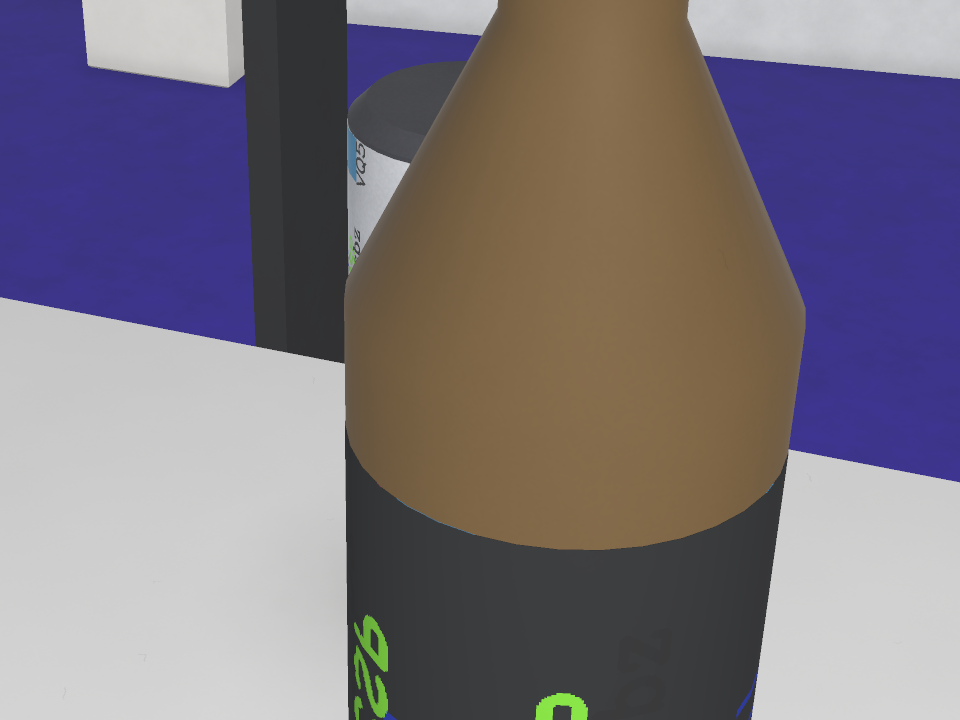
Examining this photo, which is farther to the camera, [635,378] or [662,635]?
[662,635]

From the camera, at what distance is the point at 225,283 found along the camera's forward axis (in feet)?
7.322

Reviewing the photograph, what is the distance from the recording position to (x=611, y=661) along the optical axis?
257mm

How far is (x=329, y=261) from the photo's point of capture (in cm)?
161.8

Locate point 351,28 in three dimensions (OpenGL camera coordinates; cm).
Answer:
(-22.1, 57.1, -304.4)

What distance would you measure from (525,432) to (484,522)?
0.017 metres

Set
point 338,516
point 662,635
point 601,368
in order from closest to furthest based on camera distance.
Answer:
point 601,368 → point 662,635 → point 338,516

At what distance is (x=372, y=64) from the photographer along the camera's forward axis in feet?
9.516

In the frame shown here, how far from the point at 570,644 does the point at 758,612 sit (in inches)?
1.44

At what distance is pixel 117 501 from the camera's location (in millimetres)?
479

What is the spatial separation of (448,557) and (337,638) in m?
0.186

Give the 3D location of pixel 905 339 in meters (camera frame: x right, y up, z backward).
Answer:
(0.519, 0.025, -2.157)

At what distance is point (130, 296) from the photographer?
2.195m

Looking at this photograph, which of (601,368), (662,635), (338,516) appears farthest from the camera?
(338,516)

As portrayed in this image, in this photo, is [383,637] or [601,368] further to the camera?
[383,637]

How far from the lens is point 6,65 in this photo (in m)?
2.851

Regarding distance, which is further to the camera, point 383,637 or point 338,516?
point 338,516

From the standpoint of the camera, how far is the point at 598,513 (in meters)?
0.243

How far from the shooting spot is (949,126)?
2.743 metres

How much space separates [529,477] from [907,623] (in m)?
0.231

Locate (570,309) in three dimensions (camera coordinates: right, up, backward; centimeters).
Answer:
(1.2, 0.7, -23.4)

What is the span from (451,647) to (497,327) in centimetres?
5.3

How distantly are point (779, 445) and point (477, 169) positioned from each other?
0.203 feet
